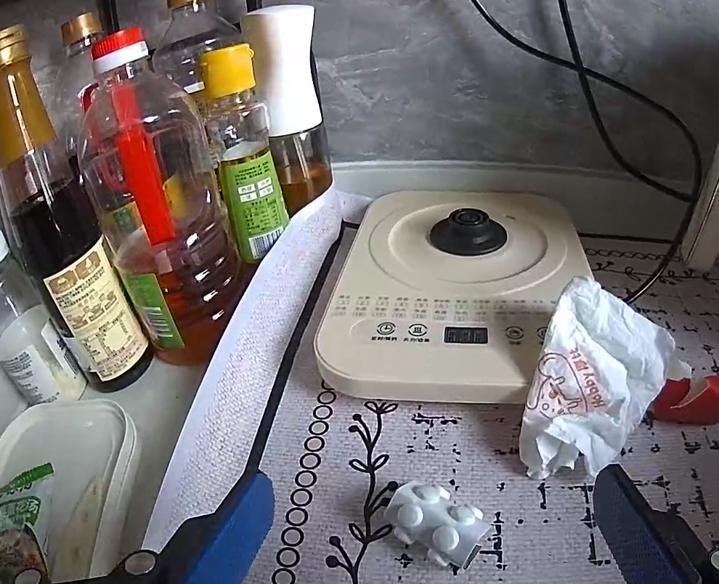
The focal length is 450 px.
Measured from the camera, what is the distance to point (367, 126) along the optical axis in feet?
1.27

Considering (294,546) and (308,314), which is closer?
(294,546)

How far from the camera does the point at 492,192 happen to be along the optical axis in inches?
14.98

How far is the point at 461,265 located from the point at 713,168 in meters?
0.20

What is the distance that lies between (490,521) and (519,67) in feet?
1.11

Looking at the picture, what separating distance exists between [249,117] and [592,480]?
30.3cm

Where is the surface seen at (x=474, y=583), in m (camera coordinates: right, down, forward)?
(0.045, 0.121, 0.153)

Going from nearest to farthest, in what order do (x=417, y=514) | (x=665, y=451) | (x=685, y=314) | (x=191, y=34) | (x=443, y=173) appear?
1. (x=417, y=514)
2. (x=665, y=451)
3. (x=685, y=314)
4. (x=191, y=34)
5. (x=443, y=173)

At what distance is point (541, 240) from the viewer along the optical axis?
308 millimetres

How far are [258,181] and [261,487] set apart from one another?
0.24 meters

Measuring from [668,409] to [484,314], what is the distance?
0.392ft

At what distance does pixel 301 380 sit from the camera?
26.5 cm

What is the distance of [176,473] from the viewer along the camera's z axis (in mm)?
183

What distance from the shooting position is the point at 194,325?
0.27 metres

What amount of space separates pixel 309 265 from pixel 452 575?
247mm

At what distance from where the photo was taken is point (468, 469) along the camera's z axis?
201 millimetres

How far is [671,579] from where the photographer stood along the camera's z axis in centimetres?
5.3

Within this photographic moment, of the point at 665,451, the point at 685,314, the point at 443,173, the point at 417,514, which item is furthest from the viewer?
the point at 443,173

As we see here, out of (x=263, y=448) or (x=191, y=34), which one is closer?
(x=263, y=448)

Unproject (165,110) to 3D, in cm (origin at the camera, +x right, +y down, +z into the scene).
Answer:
(-10.9, -10.2, 21.8)

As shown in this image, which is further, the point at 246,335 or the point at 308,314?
the point at 308,314

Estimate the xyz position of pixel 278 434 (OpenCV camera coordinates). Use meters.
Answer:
(-0.046, 0.077, 0.235)

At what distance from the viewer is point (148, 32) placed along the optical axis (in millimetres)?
348
